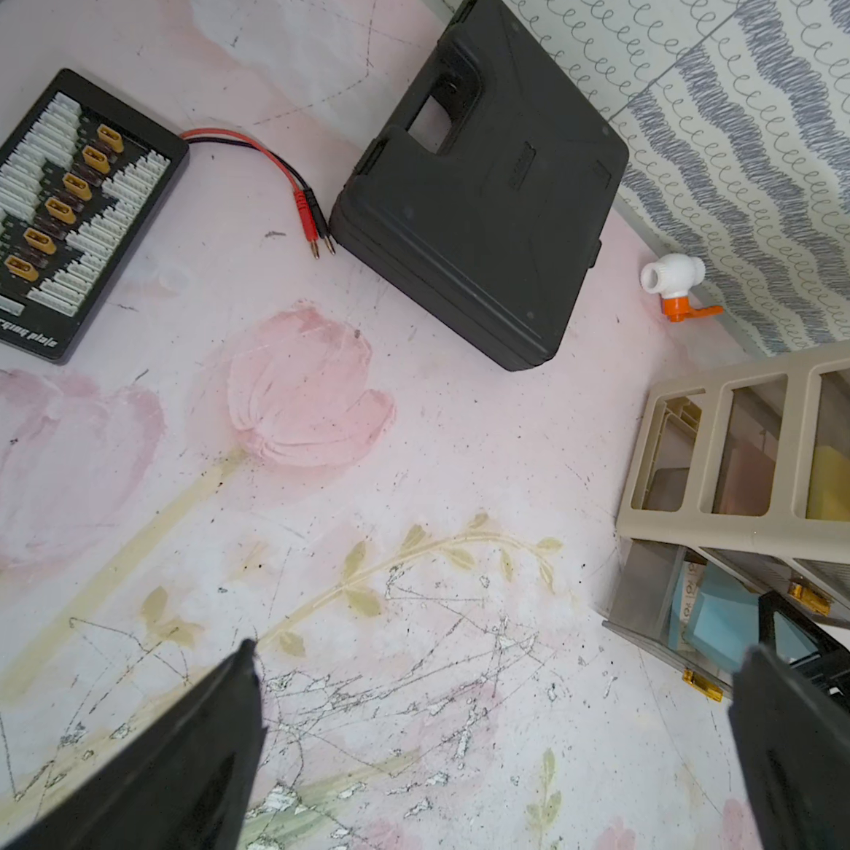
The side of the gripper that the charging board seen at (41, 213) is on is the left.
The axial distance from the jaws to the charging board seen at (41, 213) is 216 mm.
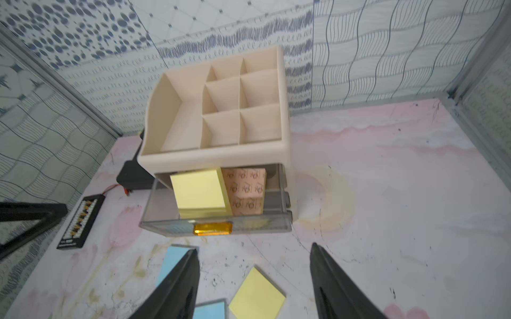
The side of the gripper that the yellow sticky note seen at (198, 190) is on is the left.
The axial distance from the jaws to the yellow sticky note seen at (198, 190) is 133 mm.
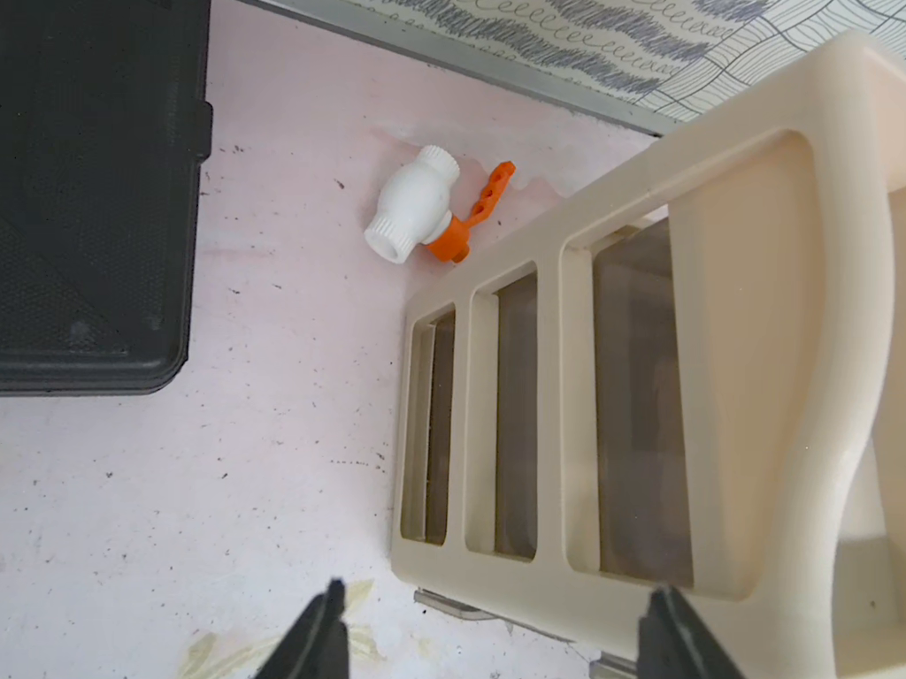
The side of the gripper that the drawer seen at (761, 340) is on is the right.
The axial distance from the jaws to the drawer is 79 mm.
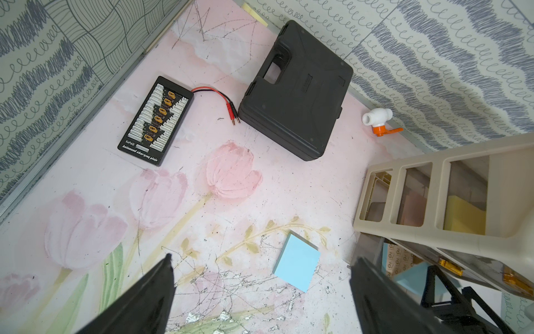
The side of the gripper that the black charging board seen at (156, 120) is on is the left.
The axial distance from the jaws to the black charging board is 262 mm.
